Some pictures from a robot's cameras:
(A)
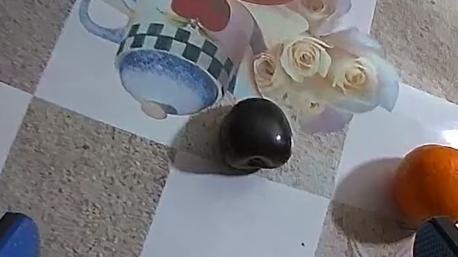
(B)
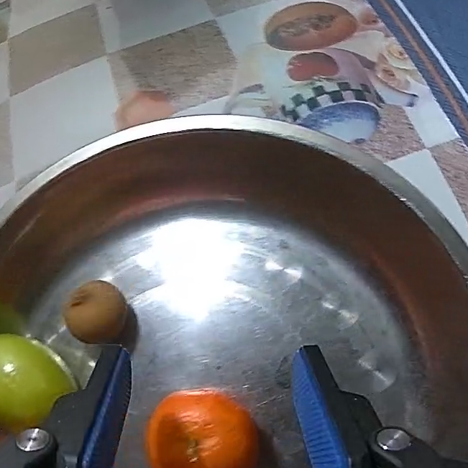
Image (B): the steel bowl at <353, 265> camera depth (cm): 17.3
